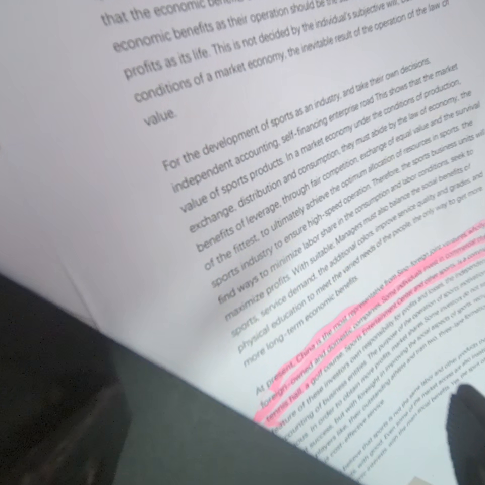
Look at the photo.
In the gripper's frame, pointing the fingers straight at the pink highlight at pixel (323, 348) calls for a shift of 1.7 centimeters to the right and 2.3 centimeters down.
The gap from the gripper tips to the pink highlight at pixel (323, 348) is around 4.9 centimeters.
